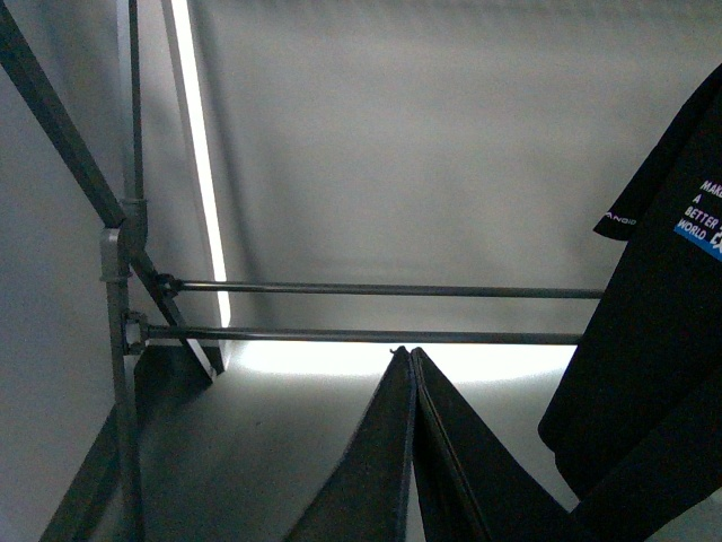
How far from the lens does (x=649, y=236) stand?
665 millimetres

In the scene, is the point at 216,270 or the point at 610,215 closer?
the point at 610,215

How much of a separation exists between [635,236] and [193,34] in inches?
39.19

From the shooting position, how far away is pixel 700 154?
1.984ft

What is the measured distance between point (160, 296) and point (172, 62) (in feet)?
1.75

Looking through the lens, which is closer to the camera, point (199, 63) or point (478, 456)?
point (478, 456)

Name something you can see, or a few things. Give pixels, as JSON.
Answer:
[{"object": "T-shirt", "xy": [666, 283]}]

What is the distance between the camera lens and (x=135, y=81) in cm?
82.6

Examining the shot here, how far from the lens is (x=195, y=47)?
40.50 inches

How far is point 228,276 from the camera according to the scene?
1.38 metres

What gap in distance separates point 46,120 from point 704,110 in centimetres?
91.7

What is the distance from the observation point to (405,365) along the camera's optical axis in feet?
0.29

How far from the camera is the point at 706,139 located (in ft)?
1.97

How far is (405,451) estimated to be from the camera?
69 mm

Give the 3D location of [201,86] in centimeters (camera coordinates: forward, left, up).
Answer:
(107.4, 38.3, 45.8)

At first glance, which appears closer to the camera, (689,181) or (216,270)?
(689,181)

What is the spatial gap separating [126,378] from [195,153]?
571 millimetres

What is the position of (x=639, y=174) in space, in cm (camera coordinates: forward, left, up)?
(71.0, -44.3, 16.3)
